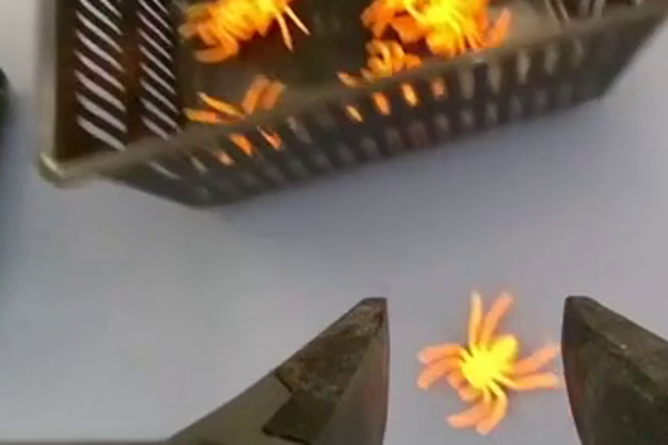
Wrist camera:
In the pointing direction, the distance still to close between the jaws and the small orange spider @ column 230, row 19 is eleven centimetres.
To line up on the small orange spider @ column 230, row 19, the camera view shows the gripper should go up.
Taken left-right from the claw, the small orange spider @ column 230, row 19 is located seven centimetres left.
